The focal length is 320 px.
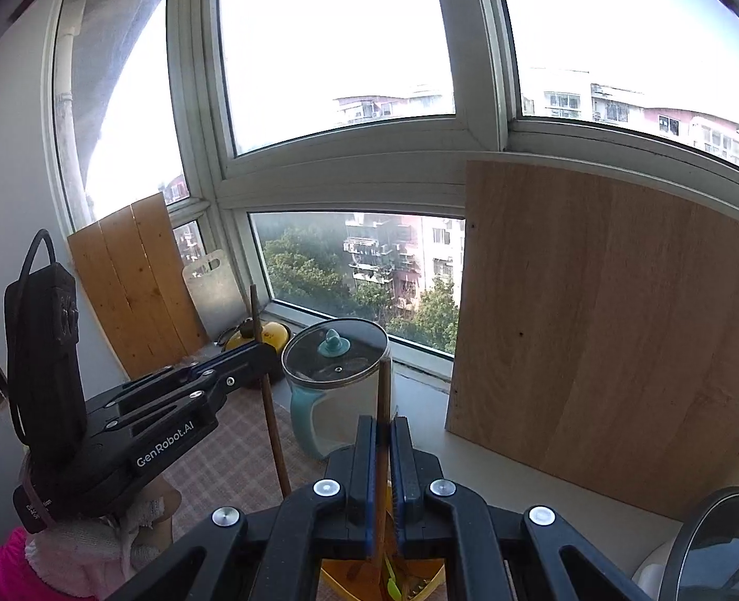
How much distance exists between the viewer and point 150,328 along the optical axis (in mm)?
699

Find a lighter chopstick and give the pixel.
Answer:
(383,390)

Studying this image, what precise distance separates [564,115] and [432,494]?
18.03 inches

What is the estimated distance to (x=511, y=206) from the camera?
1.100ft

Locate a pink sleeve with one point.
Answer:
[1, 594]

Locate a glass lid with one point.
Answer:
(726, 558)

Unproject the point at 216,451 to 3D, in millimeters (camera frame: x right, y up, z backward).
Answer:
(-287, -269, -500)

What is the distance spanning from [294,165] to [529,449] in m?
0.635

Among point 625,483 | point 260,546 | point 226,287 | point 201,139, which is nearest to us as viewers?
point 260,546

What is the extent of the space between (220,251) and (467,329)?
0.719 m

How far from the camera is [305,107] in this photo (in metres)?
0.535

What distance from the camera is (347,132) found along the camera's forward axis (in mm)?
472

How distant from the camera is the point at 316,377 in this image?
1.425 feet

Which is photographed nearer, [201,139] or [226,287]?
[201,139]

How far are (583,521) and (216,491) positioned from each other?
0.572 metres

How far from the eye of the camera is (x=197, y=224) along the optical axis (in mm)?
822

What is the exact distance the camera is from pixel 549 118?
336 mm

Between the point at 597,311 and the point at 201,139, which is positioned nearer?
the point at 597,311

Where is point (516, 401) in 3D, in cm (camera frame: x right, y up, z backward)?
(20.3, -13.5, -39.6)

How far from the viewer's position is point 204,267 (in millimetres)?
806

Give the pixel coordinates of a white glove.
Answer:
(91, 547)
